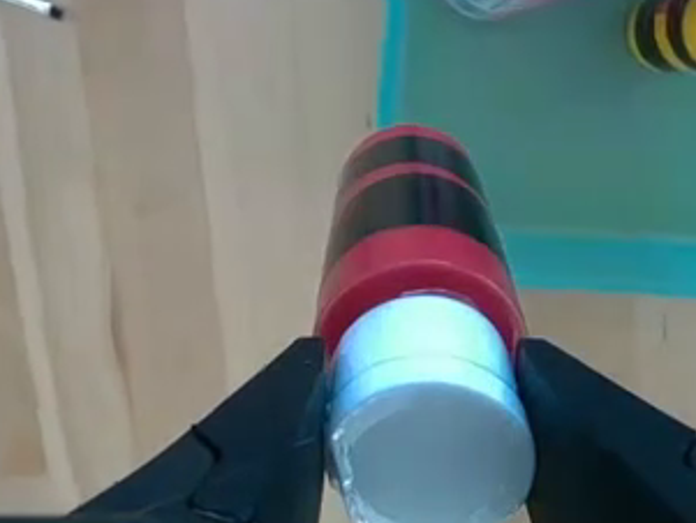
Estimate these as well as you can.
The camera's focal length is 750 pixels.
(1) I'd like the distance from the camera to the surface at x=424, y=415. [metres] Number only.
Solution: 0.090
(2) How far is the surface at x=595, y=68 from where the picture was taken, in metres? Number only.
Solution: 0.308
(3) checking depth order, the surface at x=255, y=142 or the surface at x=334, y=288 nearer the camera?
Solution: surface at x=334, y=288
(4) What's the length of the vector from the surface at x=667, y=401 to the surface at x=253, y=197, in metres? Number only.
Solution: 0.210
